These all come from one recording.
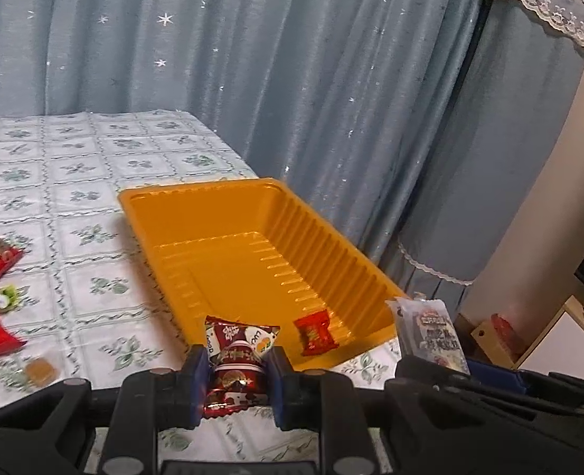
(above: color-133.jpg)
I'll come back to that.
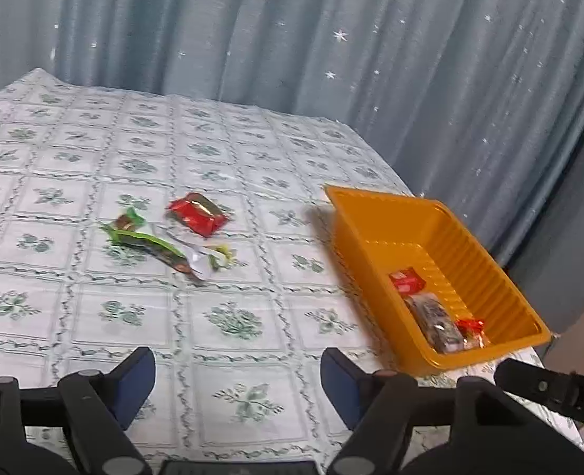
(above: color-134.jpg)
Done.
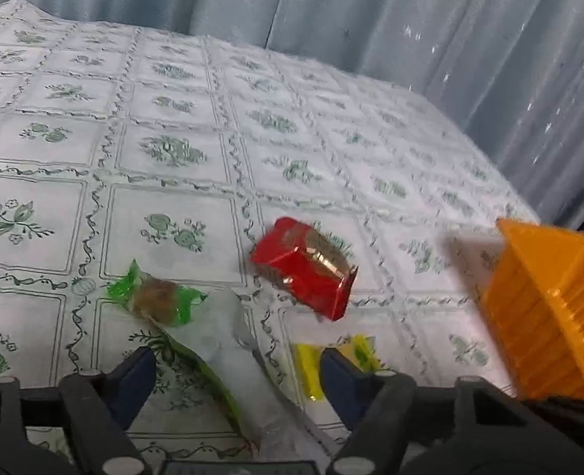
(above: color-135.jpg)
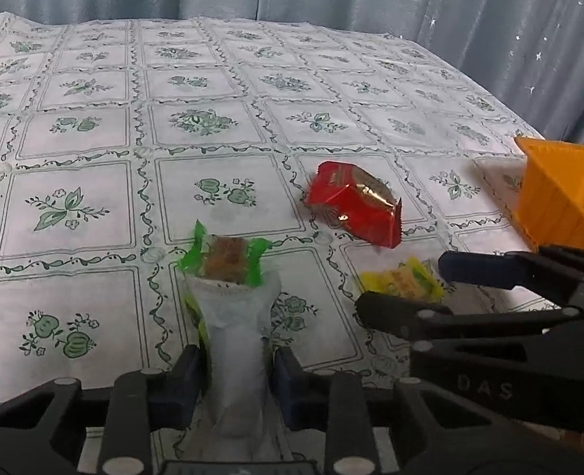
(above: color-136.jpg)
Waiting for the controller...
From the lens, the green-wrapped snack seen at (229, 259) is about 19 cm away.
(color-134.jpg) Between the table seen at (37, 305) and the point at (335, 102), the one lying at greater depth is the point at (335, 102).
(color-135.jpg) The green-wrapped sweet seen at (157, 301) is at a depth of 18 cm.
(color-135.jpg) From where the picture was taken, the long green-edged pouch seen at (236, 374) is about 18 cm away.
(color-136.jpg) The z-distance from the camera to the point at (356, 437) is 7 cm.
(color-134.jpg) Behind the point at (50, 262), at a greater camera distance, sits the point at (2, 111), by 20 cm.
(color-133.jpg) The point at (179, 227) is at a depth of 44 cm.
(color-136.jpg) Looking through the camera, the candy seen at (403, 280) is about 23 cm away.
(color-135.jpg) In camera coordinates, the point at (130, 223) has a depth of 23 cm.
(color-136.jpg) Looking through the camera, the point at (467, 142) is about 39 cm away.
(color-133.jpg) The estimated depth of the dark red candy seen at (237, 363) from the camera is 13 cm.
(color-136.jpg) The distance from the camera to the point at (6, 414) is 6 cm.
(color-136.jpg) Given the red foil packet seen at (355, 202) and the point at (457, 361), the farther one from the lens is the red foil packet seen at (355, 202).
